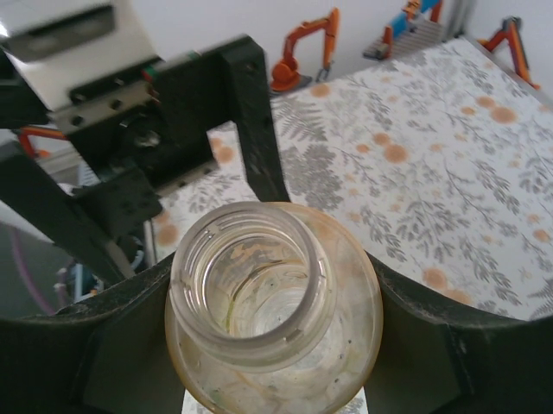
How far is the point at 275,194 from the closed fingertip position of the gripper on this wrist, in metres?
0.06

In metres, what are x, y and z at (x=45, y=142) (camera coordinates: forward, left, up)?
(0.693, 0.479, 0.130)

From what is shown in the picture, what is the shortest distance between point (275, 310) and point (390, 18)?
773 millimetres

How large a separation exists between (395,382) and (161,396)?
0.06 metres

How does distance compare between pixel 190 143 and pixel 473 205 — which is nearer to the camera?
pixel 190 143

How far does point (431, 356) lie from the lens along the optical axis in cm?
6.5

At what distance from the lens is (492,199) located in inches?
19.85

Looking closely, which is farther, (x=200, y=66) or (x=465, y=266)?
(x=465, y=266)

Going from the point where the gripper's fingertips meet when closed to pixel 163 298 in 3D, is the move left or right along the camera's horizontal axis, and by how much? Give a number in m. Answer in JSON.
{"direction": "left", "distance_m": 0.031}

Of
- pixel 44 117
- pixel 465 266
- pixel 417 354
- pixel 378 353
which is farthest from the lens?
pixel 465 266

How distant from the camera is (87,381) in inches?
2.43

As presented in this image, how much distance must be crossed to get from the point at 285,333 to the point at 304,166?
52.2 cm

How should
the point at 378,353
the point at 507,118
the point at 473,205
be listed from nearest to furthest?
1. the point at 378,353
2. the point at 473,205
3. the point at 507,118

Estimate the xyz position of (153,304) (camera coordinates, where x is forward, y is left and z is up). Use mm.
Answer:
(88, 32, -26)

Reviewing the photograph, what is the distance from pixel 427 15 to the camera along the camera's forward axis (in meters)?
0.73

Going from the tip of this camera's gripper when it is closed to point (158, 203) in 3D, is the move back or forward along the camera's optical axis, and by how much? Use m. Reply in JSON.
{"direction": "forward", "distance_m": 0.063}

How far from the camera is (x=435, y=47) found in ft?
2.33

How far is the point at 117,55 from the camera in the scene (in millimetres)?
163

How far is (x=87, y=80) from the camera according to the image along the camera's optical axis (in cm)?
16.2

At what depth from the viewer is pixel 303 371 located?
8.7cm

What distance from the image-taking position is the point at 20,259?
22.86 inches

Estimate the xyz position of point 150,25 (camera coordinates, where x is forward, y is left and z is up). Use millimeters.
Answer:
(578, 219, 310)

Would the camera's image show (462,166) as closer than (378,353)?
No

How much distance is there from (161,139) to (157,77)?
45mm

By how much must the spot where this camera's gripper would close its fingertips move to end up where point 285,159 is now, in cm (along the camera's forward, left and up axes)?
(45.2, -1.5, 10.0)

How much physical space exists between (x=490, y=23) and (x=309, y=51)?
0.37 meters

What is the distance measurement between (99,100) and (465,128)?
59.2cm
